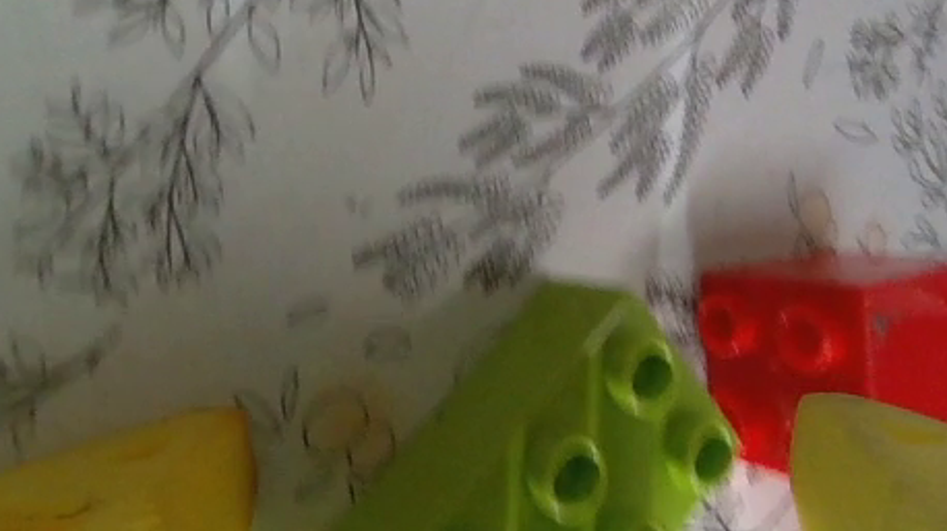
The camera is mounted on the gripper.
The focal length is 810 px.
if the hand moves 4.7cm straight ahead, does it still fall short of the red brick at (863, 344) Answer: no
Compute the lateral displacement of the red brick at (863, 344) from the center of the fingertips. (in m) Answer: right 0.048m
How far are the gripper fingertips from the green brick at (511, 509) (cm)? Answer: around 0.8cm
